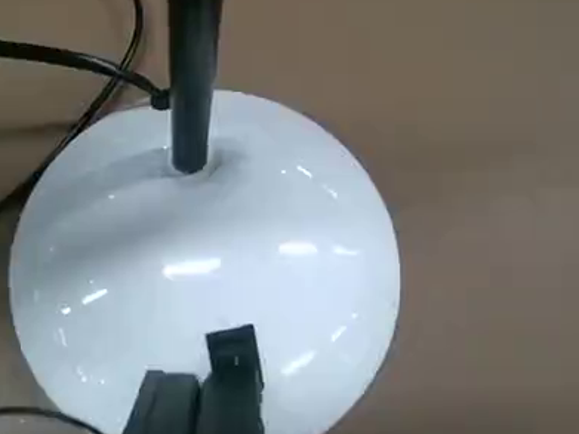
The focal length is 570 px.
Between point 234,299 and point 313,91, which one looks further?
point 313,91

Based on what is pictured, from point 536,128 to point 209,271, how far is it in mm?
156

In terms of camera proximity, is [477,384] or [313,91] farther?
[313,91]

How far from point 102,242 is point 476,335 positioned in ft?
0.464

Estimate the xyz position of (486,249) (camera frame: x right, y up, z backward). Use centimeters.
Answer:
(7.7, -1.3, -23.2)

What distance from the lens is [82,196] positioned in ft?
0.654

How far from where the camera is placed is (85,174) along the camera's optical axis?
20.2 cm

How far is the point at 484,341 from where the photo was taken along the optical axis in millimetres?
220

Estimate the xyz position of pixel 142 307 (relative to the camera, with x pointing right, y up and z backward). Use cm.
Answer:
(-4.9, -3.0, -18.9)

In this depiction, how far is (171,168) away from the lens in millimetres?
201

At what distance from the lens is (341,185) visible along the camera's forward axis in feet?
0.714

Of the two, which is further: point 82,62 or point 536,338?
point 536,338

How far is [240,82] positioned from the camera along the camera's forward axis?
23.9 centimetres

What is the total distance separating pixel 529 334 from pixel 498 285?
21mm

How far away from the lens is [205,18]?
12.0 cm

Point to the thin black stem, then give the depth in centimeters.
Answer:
(194, 8), 11.7 centimeters

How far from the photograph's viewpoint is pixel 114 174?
0.201m

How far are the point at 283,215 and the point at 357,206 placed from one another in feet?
0.100
